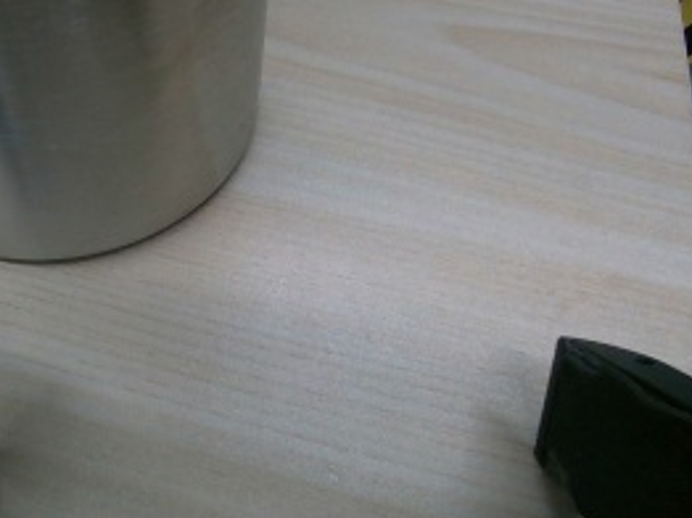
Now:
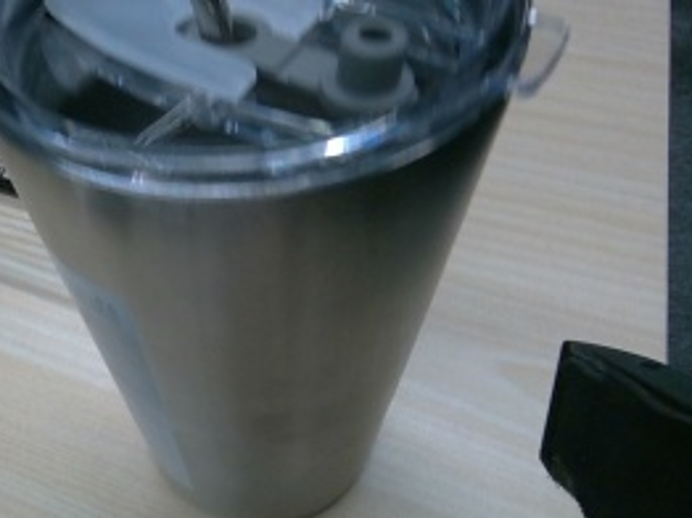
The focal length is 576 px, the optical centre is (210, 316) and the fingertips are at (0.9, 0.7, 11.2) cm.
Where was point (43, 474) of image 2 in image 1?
out of view
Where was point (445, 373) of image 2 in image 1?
[363, 43]
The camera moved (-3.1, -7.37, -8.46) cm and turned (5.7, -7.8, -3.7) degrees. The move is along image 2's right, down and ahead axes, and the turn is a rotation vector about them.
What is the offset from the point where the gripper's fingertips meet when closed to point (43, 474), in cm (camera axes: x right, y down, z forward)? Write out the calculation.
In image 1: out of view, so can't triangulate
Depth by eye ≈ 22.0 cm
Right of the camera = (x - centre x) · depth / focal length = (43 - 210) · 22.0 / 576 = -6.4 cm
Down from the camera = (y - centre y) · depth / focal length = (474 - 316) · 22.0 / 576 = 6.0 cm
Offset = (right, down, depth) - fingertips = (-6.4, 6.0, 22.0) - (0.9, 0.7, 11.2) = (-7.3, 5.3, 10.8) cm
Between the fingers? no
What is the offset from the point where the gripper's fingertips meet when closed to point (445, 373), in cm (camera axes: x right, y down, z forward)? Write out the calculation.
In image 1: (363, 43)
Lens distortion: small
With the camera's turn undone = (363, 43) rotated by (-5.7, 7.8, 3.7) degrees = (458, 112)
Parallax in y = 112 - 373 = -261 px
Pixels from centre = 112 - 316 = -204 px
Depth = (focal length · move down - pixels from centre · move ahead) / parallax = (576 · (-7.37) - (-204) · (-8.46)) / (-261) = (-4245.12 - 1725.84) / (-261) = -5970.96 / (-261) = 22.9 cm
Right of the camera = (x - centre x) · depth / focal length = (445 - 210) · 22.9 / 576 = 9.3 cm
Down from the camera = (y - centre y) · depth / focal length = (373 - 316) · 22.9 / 576 = 2.3 cm
Offset = (right, down, depth) - fingertips = (9.3, 2.3, 22.9) - (0.9, 0.7, 11.2) = (8.4, 1.6, 11.7) cm
Between the fingers? no
